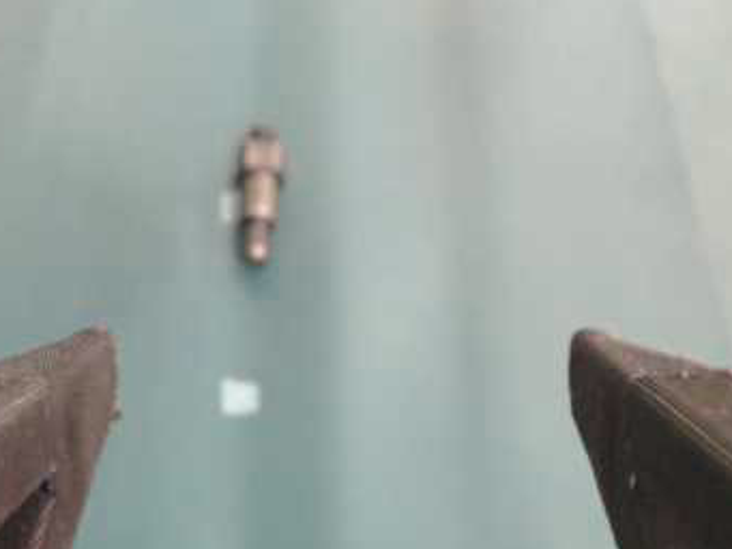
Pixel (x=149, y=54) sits 21.9 in from the camera.
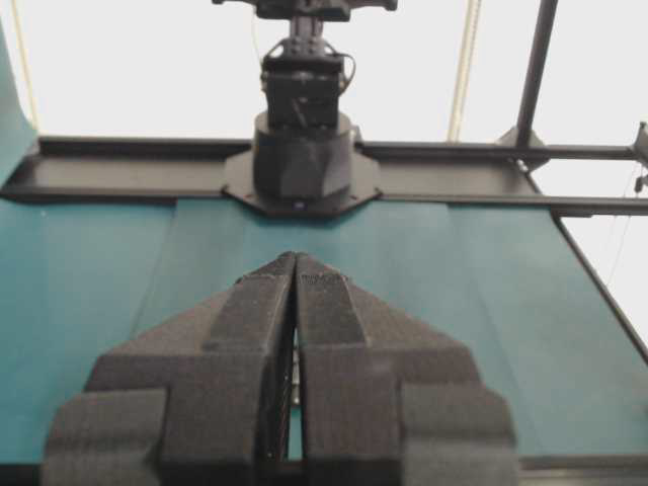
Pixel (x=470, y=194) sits 30.4 in from the camera.
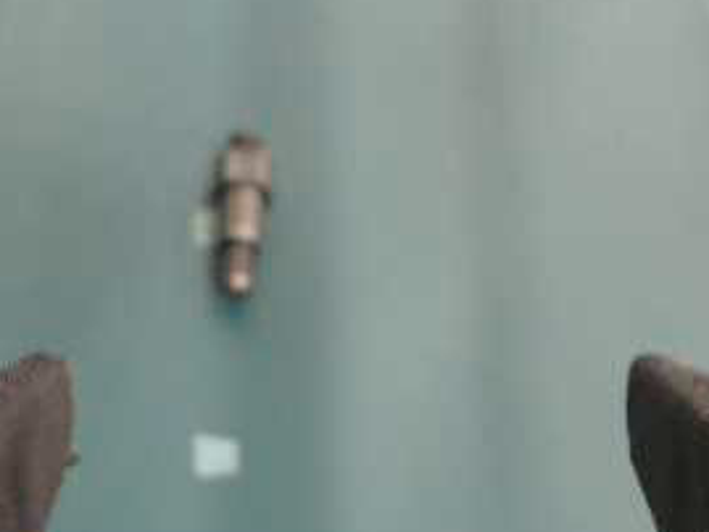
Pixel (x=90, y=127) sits 21.2 in from the camera.
